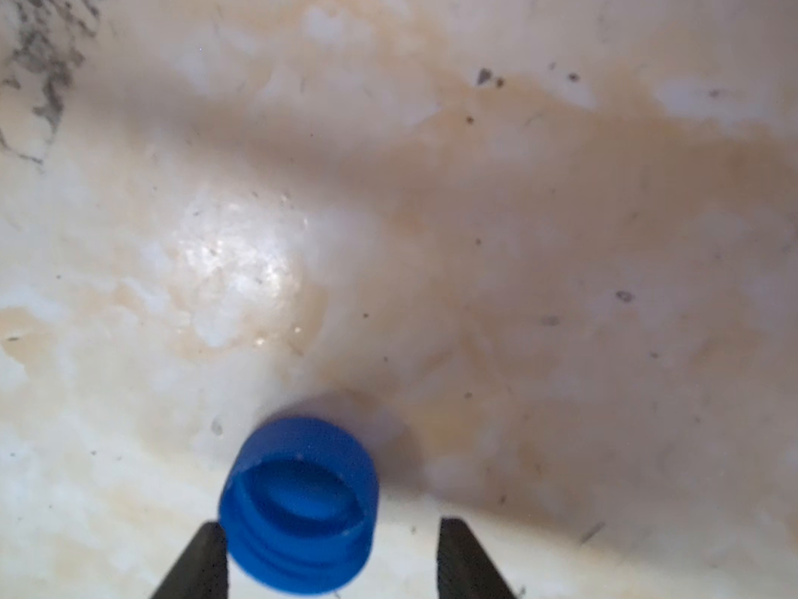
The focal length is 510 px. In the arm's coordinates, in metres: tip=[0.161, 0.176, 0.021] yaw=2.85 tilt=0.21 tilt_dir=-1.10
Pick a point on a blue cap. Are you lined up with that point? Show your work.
Blue cap: pixel (300, 489)
Where the gripper would land: (342, 521)
Offset right in the image ≈ -0.009 m
Offset up in the image ≈ 0.003 m
Image right, in the arm's axes = (cos(yaw), sin(yaw)) = (cos(2.85), sin(2.85)) = (-0.958, 0.287)
Image up, in the arm's axes = (-sin(yaw), cos(yaw)) = (-0.287, -0.958)
Move = offset right × image right + offset up × image up = -0.009 × (-0.958, 0.287) + 0.003 × (-0.287, -0.958) = (0.008, -0.005) m
Target = tip + move = (0.161, 0.176) + (0.008, -0.005) = (0.169, 0.171) m
Length of the move = √(0.008² + (-0.005)²) = 0.009 m
Lined up (within 0.02 m)? 0.009 < 0.02, so yes
